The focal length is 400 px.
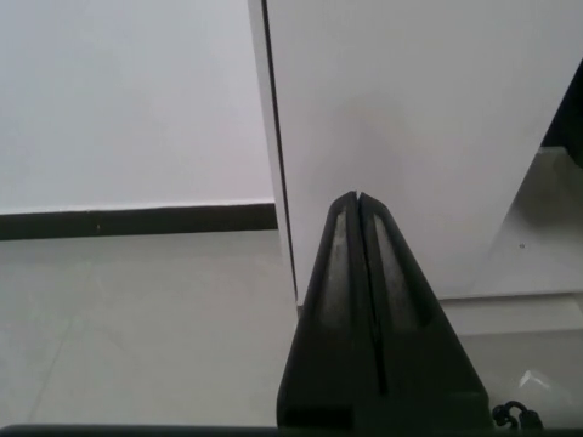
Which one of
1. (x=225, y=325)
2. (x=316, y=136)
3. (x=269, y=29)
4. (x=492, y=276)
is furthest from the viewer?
(x=225, y=325)

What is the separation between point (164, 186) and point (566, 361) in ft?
1.99

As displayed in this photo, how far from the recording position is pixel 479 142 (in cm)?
27.6

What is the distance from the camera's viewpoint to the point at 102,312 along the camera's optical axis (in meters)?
0.58

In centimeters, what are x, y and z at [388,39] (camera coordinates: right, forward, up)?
(5.6, 22.5, 10.3)

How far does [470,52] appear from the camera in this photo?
0.23 m

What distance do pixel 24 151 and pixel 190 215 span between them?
0.740ft

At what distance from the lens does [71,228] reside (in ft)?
2.10

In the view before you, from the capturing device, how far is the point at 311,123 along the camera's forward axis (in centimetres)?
26.4

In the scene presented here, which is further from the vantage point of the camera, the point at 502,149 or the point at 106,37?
the point at 106,37

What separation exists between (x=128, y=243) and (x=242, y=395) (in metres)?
0.31

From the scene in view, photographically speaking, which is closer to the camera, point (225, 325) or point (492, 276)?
point (492, 276)

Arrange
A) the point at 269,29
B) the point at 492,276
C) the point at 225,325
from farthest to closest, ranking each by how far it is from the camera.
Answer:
the point at 225,325 → the point at 492,276 → the point at 269,29

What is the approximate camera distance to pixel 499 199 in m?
0.32

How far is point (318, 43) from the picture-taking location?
0.23m

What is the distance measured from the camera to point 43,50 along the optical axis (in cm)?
46.0

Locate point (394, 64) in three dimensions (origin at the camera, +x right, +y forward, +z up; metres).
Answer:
(0.062, 0.235, 0.093)

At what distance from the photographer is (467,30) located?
8.67 inches

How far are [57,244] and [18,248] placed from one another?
60mm

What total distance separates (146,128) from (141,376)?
31.9 centimetres

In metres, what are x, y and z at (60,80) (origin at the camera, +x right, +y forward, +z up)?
(-0.267, 0.484, 0.160)

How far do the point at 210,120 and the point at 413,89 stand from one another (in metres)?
0.33

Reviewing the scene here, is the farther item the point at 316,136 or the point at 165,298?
the point at 165,298
